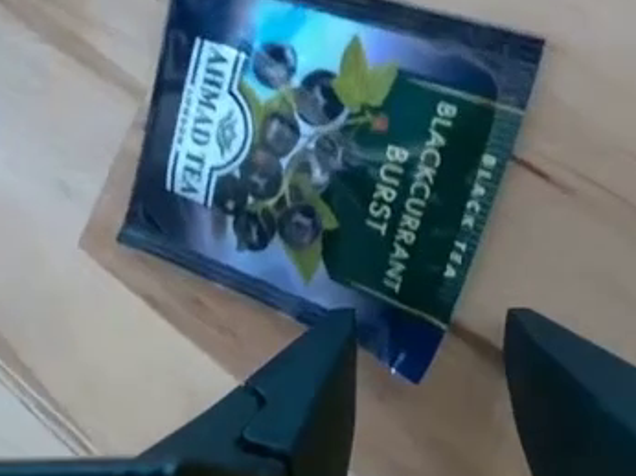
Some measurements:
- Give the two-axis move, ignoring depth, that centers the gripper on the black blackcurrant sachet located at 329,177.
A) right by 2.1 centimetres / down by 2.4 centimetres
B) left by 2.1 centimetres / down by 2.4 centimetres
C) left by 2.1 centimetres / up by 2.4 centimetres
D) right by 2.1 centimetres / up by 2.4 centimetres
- C
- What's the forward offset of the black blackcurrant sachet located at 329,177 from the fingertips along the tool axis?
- 1.7 centimetres
